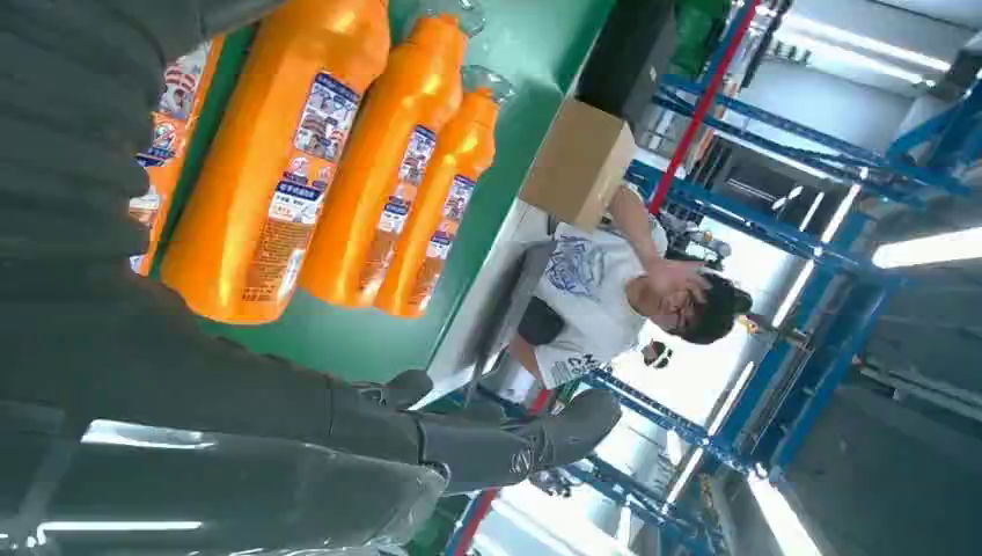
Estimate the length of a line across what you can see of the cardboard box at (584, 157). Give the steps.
Actual size ~ 20.5 cm
Opposite edges: (556, 217), (606, 114)
Apparent size = sqrt((606 - 556)**2 + (217 - 114)**2) = 114 px
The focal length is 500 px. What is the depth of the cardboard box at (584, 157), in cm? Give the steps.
Distance = focal length * actual size / apparent size = 500 * 20.5 / 114 = 89.9 cm
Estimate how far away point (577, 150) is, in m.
0.92
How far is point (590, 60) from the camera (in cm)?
91.2
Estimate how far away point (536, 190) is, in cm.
94.8
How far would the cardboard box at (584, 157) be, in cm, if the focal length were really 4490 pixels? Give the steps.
Distance = focal length * actual size / apparent size = 4490 * 20.5 / 114 = 807.4 cm
